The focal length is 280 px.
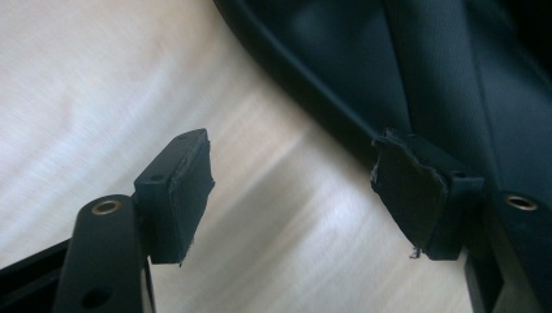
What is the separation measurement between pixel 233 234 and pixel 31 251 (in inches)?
3.33

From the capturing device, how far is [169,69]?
139 millimetres

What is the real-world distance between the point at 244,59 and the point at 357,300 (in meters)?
0.133

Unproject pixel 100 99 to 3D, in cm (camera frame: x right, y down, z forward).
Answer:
(-8.2, -2.6, 13.2)

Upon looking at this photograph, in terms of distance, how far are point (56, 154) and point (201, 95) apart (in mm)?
69

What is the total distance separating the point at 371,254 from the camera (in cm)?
14.0

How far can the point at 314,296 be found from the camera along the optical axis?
133mm

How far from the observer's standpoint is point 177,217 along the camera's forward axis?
76 mm

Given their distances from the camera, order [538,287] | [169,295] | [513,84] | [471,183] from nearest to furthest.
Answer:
[538,287] → [471,183] → [169,295] → [513,84]

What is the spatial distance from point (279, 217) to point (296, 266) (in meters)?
0.025

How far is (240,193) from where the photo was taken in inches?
5.32

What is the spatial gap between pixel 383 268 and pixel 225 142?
0.100 m

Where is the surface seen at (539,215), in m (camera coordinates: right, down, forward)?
(0.060, 0.014, 0.064)

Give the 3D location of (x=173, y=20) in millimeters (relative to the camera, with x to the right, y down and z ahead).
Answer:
(-51, -69, 143)

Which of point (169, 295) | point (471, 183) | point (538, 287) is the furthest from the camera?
point (169, 295)

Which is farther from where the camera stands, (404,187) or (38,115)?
(38,115)

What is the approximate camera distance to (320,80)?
0.127 m

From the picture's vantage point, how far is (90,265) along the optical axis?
0.055 m

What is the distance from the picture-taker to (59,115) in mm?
128

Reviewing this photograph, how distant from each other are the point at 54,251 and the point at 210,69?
10.3 centimetres

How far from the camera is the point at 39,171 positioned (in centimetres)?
12.3

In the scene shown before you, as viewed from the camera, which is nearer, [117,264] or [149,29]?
[117,264]

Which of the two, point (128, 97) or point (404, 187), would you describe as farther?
point (128, 97)
